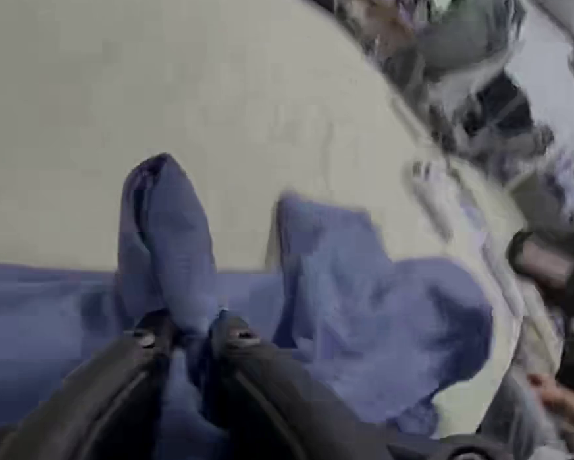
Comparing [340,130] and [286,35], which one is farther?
[286,35]

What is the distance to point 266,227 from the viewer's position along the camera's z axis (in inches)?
10.66

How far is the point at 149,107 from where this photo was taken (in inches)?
9.75

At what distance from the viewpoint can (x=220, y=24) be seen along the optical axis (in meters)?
0.44

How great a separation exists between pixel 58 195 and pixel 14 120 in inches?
2.11

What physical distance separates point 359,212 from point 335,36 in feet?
2.67

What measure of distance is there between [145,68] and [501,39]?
142.2cm

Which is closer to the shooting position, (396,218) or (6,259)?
(6,259)

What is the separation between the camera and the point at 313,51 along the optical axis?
67.3 centimetres

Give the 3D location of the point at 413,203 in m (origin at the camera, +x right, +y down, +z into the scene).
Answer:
(0.187, -0.032, 0.544)

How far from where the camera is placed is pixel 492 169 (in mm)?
2481

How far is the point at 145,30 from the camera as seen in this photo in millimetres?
301

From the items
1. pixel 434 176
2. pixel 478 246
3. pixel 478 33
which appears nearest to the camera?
pixel 434 176

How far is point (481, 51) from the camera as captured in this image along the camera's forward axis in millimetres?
1228

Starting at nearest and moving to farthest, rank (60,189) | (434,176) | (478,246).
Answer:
1. (60,189)
2. (434,176)
3. (478,246)

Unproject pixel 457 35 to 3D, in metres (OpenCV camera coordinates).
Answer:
(0.670, -0.654, 1.190)

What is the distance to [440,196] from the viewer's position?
573 millimetres

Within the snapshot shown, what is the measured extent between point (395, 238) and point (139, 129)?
31.0cm

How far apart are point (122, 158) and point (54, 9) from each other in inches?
6.38

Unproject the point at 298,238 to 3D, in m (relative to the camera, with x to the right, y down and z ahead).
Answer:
(0.008, 0.006, 0.267)

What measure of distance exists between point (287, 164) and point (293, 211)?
7.2 cm

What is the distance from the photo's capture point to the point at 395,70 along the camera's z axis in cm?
137.7

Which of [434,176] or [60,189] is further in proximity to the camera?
[434,176]
